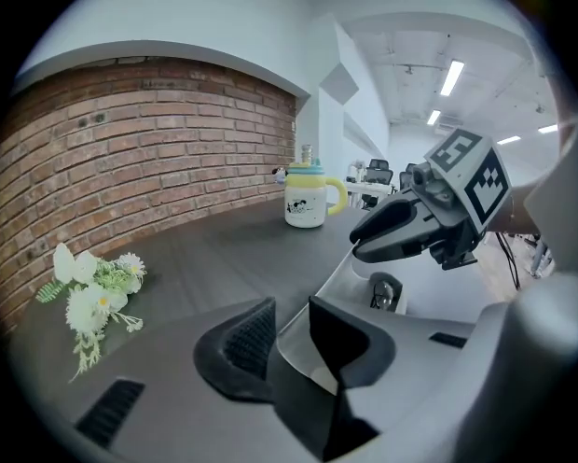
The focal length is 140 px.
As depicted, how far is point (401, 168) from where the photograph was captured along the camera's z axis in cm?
408.2

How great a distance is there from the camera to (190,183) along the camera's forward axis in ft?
1.673

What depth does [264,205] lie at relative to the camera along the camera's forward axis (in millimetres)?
583

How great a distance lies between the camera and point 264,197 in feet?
2.755

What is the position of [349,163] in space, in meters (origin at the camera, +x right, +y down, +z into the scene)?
(0.831, -0.942, 1.750)

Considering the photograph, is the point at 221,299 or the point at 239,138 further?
the point at 239,138

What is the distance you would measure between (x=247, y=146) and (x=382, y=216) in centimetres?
72.4

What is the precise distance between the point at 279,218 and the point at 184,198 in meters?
0.425

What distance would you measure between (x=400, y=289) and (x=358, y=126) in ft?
6.265

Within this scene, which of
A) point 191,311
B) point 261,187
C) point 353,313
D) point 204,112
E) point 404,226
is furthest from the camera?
point 261,187

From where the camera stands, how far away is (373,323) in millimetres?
59

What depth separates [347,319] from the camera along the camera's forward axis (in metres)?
0.069

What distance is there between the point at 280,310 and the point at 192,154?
25.67 inches

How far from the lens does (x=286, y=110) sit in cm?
74.8

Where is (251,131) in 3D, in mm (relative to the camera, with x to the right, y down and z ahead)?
(-201, -527, 637)

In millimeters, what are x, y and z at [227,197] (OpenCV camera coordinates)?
(-305, -170, 663)

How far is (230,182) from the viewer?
0.651 m

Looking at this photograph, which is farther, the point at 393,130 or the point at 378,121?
the point at 393,130

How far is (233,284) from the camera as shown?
198mm

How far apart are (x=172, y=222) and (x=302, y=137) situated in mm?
906

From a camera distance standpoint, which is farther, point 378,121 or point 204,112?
point 378,121

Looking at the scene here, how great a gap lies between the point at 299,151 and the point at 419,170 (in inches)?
36.27

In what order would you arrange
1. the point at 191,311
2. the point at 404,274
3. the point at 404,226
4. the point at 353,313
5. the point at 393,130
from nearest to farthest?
1. the point at 353,313
2. the point at 404,226
3. the point at 191,311
4. the point at 404,274
5. the point at 393,130
